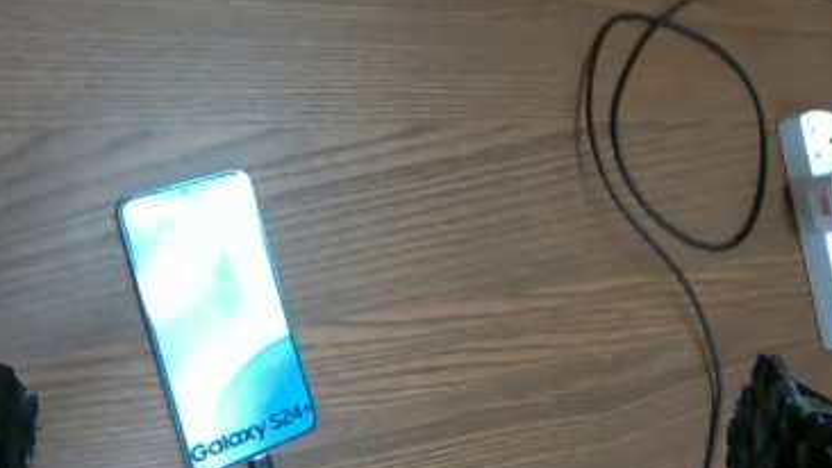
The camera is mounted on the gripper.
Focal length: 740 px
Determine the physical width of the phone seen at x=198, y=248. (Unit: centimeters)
Around 7.3 centimeters across.
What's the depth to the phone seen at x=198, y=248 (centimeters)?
Approximately 41.8 centimeters.
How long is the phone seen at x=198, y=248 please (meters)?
It measures roughly 0.157 meters.
